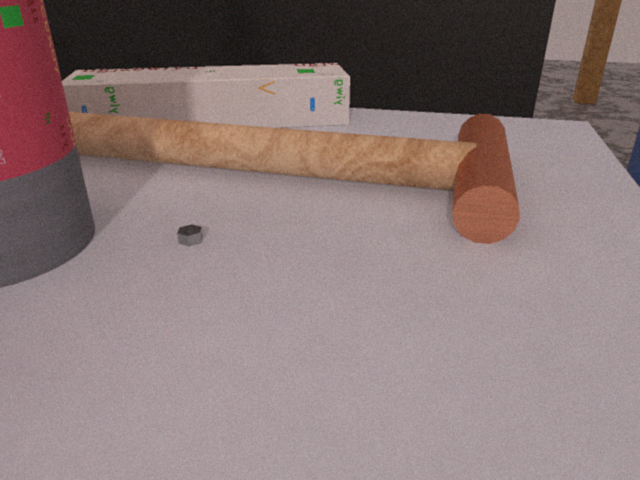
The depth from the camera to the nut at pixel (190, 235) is 22 cm.
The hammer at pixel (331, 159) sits 27 cm from the camera.
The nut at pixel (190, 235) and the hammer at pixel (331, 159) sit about 9 cm from each other.
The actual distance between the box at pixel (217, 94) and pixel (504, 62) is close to 43 cm.
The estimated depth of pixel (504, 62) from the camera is 64 cm.
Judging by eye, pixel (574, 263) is 21 cm from the camera.
